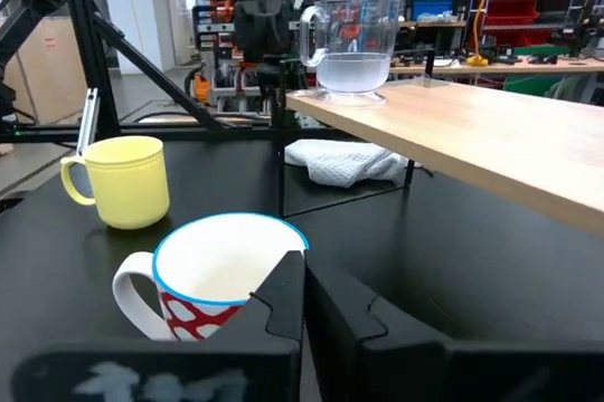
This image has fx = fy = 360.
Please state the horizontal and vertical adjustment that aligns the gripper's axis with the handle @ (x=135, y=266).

The sideways and vertical offset from the gripper's axis to the handle @ (x=135, y=266) is 8.7 centimetres to the left and 5.3 centimetres down.

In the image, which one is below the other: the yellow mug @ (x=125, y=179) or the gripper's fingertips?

In the image, the gripper's fingertips are below the yellow mug @ (x=125, y=179).

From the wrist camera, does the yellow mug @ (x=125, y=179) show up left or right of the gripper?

Left, judging by the image.

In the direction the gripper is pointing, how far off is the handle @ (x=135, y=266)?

Looks like 8.8 centimetres.

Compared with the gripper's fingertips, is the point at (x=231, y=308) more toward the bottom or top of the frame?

The point at (x=231, y=308) is nearer the bottom of the frame than the gripper's fingertips.

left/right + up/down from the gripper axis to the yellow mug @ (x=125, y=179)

It's 16.2 centimetres to the left and 5.8 centimetres down.

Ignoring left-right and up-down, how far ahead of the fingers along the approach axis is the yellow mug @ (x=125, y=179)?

I'd say 27.5 centimetres.

